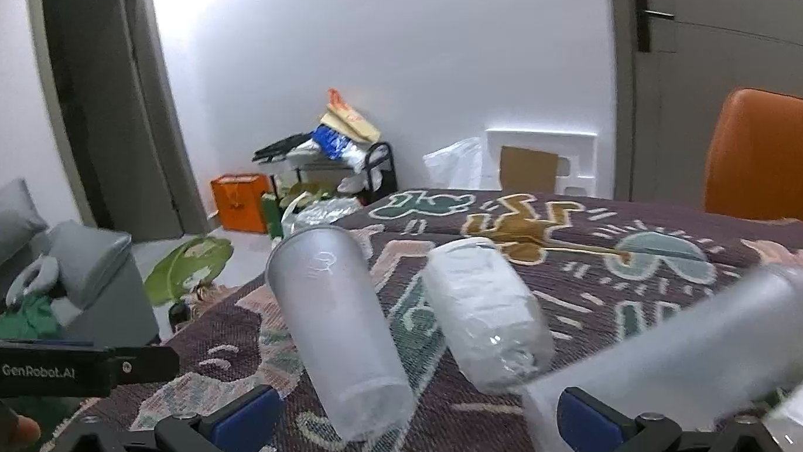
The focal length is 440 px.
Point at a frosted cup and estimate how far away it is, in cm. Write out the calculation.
Position in the image: (320, 282)
Opposite edges: (298, 350), (383, 313)
Apparent size = sqrt((383 - 298)**2 + (350 - 313)**2) = 93 px
Physical size ~ 6.2 cm
Depth = focal length * physical size / apparent size = 440 * 6.2 / 93 = 29.3 cm
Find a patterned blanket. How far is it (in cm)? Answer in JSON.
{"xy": [609, 269], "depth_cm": 37.9}
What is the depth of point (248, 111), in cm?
221.1
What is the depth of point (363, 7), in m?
1.63
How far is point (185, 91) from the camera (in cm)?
224.5
